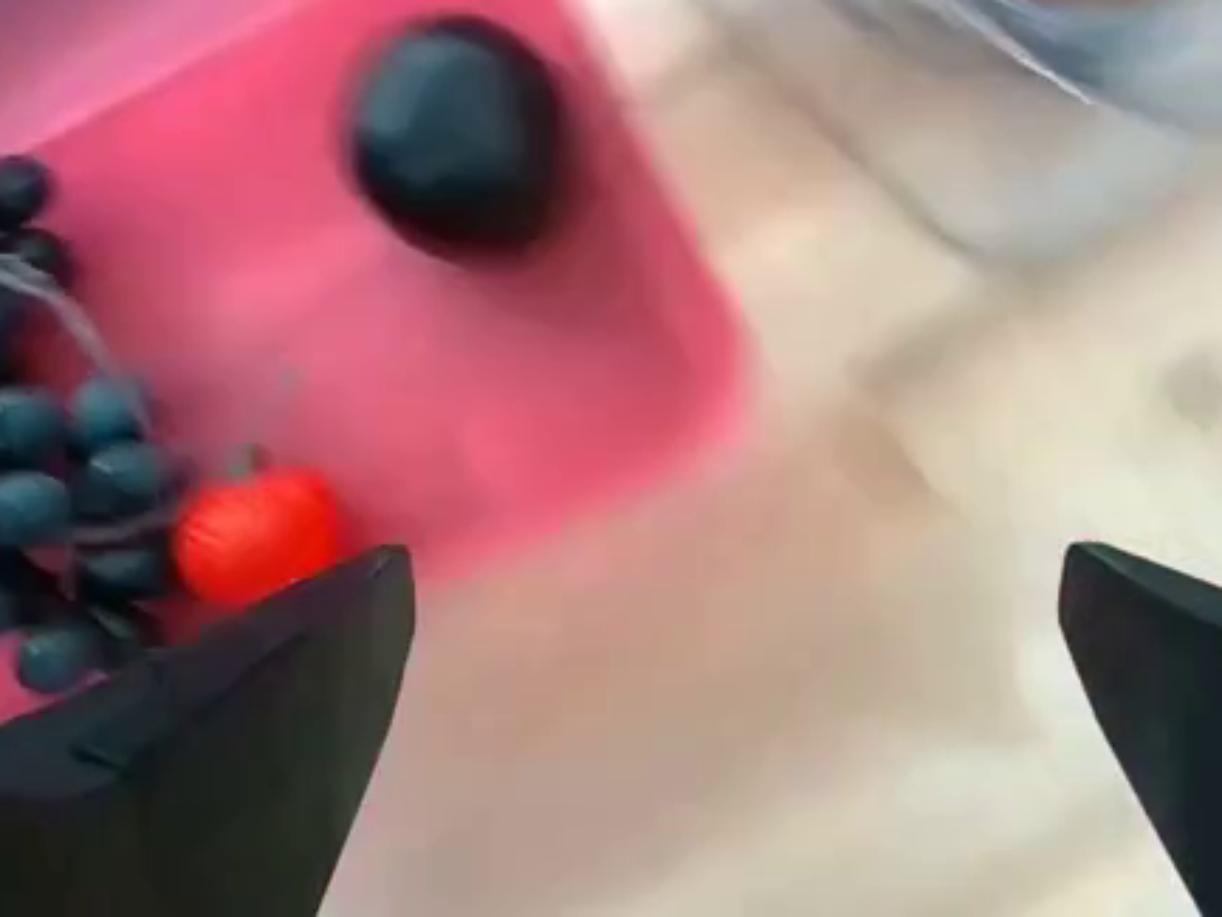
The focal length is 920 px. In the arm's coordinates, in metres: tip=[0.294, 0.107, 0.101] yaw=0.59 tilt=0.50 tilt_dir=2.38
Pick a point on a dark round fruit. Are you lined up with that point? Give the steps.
Dark round fruit: at (458, 134)
Spot straight below the gripper: (761, 561)
Offset right in the image: about -0.063 m
Offset up in the image: about 0.093 m
Image right, in the arm's axes = (cos(yaw), sin(yaw)) = (cos(0.59), sin(0.59)) = (0.831, 0.556)
Image up, in the arm's axes = (-sin(yaw), cos(yaw)) = (-0.556, 0.831)
Move = offset right * image right + offset up * image up = -0.063 * (0.831, 0.556) + 0.093 * (-0.556, 0.831) = (-0.104, 0.042) m
Goal = tip + move = (0.294, 0.107) + (-0.104, 0.042) = (0.190, 0.149) m
Length of the move = sqrt((-0.104)^2 + 0.042^2) = 0.112 m
Lined up (within 0.02 m)? 0.112 >= 0.02, so no
